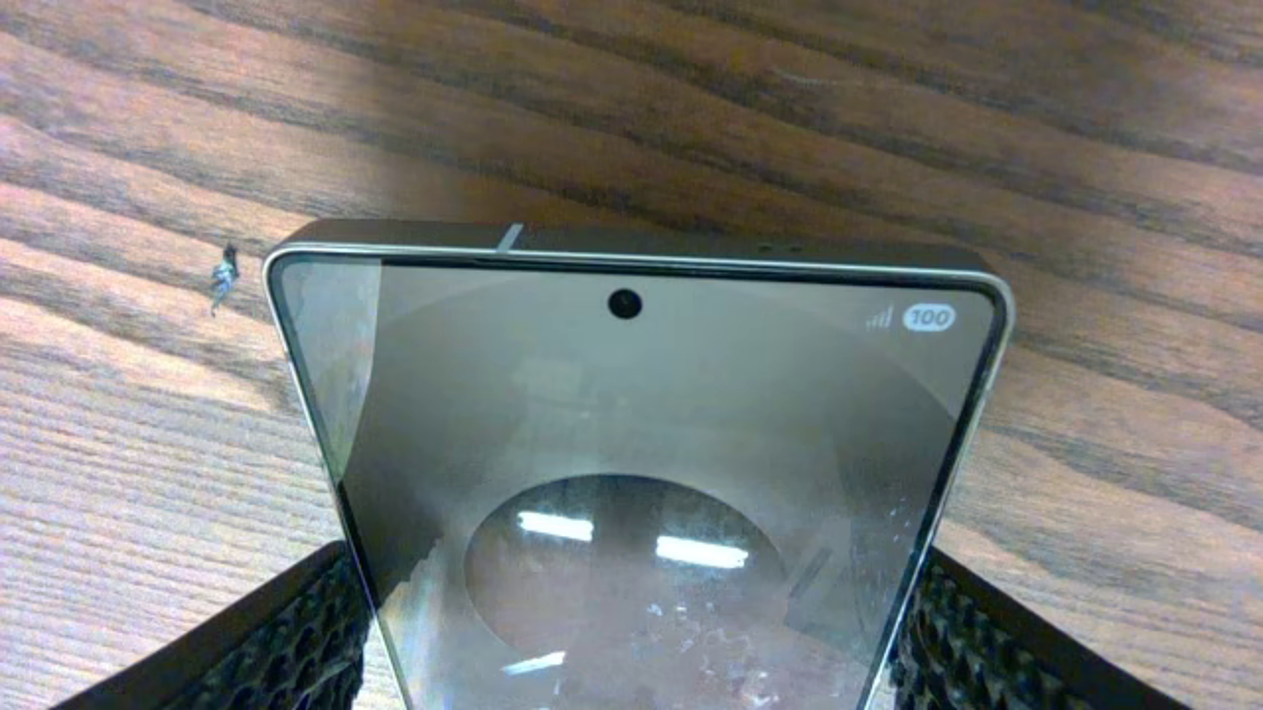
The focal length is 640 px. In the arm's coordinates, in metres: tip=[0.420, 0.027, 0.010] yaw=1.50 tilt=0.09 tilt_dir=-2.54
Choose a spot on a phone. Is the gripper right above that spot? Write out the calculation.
Phone: at (646, 421)
Spot straight below the gripper: (629, 582)
Gap right in the image ≈ 0.002 m
Gap up in the image ≈ 0.028 m
Image right, in the arm's axes = (cos(yaw), sin(yaw)) = (cos(1.50), sin(1.50)) = (0.071, 0.997)
Image up, in the arm's axes = (-sin(yaw), cos(yaw)) = (-0.997, 0.071)
Move = gap right × image right + gap up × image up = 0.002 × (0.071, 0.997) + 0.028 × (-0.997, 0.071) = (-0.028, 0.004) m
New position = tip + move = (0.420, 0.027) + (-0.028, 0.004) = (0.392, 0.031) m
Length of the move = √((-0.028)² + 0.004²) = 0.028 m
Lined up (within 0.02 m)? 0.028 ≥ 0.02, so no
